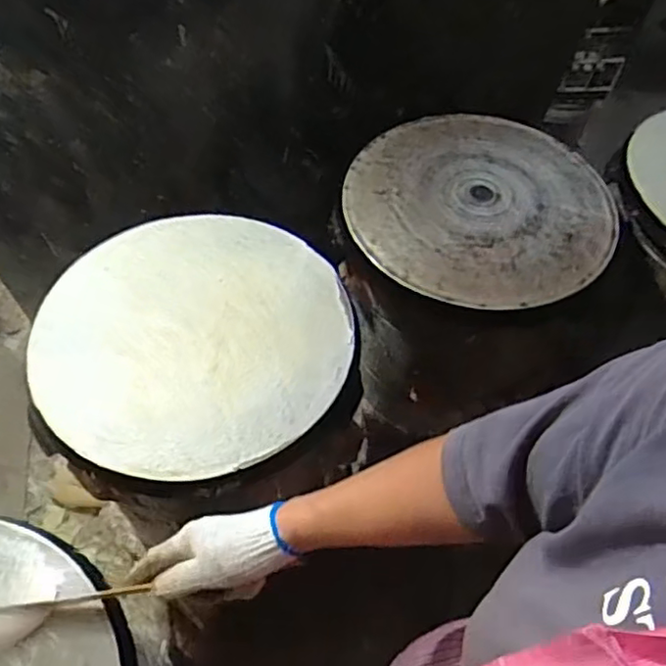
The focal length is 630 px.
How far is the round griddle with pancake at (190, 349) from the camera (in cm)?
77.5
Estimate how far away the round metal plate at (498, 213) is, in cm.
89.8
